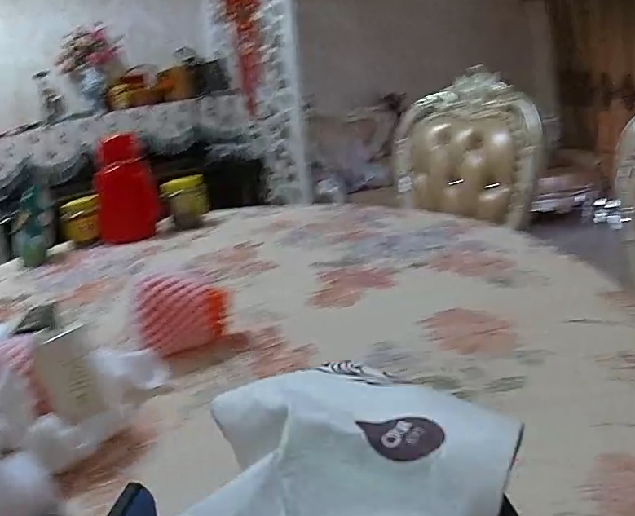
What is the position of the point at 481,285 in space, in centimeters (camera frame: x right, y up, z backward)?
(19.2, -2.8, -57.0)

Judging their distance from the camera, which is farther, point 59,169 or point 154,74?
point 154,74

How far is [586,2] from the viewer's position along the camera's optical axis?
454.9 cm

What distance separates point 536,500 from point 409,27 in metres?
4.597

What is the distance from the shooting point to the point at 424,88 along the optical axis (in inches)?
169.93

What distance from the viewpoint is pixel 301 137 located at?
105.31 inches

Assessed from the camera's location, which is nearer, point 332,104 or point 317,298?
point 317,298

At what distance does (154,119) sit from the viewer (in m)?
2.741

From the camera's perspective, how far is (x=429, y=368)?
38.8 centimetres

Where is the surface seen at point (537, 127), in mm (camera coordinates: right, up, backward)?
(575, 370, -1223)

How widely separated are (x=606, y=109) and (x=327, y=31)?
325.8 cm

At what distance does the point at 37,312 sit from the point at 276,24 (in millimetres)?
2462

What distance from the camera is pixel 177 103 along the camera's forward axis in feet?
9.219

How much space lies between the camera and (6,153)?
227.3 centimetres

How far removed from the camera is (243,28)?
9.225 feet

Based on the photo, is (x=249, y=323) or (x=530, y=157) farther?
(x=530, y=157)

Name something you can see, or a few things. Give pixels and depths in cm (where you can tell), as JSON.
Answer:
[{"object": "red jug", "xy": [124, 201], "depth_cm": 101.4}, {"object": "red foam net", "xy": [185, 315]}]

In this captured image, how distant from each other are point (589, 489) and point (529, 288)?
1.144 feet
